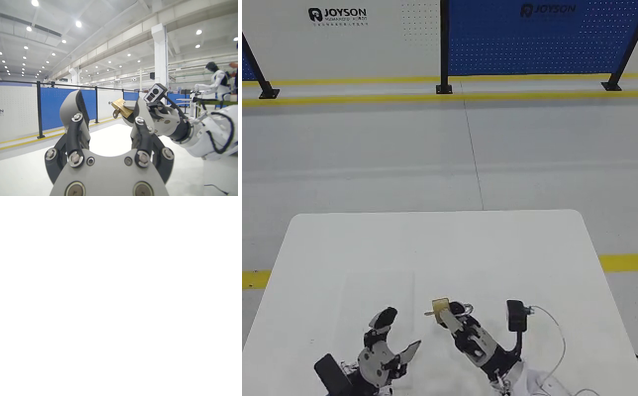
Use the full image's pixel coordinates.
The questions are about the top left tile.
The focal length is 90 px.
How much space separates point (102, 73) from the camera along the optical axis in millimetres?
7030

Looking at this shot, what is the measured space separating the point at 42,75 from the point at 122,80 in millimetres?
7021

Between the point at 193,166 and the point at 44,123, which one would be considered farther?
the point at 44,123

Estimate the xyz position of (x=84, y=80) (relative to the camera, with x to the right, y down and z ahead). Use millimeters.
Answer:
(-2427, -1612, 7605)

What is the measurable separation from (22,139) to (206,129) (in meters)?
2.440

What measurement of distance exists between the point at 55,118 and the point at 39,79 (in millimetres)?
7754

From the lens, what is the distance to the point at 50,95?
1.894 metres

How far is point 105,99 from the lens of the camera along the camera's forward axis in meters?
3.115

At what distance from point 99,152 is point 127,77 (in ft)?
21.042

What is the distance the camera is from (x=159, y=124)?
0.189m

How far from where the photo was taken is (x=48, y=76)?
7.712 meters

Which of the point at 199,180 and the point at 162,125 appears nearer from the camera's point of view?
the point at 162,125

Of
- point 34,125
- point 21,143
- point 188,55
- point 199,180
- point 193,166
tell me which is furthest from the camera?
point 188,55

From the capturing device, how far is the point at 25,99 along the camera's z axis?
157.6 centimetres

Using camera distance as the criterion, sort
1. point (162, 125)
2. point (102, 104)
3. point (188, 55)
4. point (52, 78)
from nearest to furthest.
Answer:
point (162, 125) < point (102, 104) < point (188, 55) < point (52, 78)

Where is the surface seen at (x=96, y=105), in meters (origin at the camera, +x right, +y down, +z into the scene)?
(-0.514, 0.200, 2.825)

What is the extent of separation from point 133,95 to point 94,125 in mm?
2547

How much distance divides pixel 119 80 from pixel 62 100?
521.4 centimetres

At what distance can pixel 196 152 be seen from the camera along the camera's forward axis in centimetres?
19.7

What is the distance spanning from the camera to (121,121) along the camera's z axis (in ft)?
9.567

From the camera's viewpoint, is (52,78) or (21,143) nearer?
(21,143)

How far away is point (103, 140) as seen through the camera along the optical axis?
535mm

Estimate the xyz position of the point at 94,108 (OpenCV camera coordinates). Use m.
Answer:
(-0.572, 0.300, 2.764)
